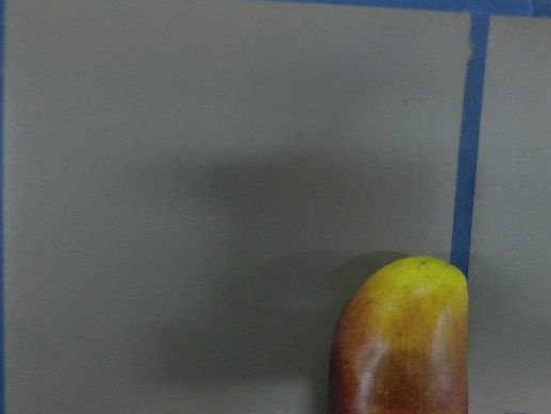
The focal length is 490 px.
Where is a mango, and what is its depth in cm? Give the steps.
Pixel: (398, 371)
Endpoints: (329, 380), (467, 380)
Apparent size = 467 - 329 = 138 px
True size ≈ 6.4 cm
Depth = focal length × true size / apparent size = 490 × 6.4 / 138 = 22.7 cm
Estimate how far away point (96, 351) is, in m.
0.247
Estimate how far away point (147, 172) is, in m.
0.239
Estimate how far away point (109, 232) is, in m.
0.240
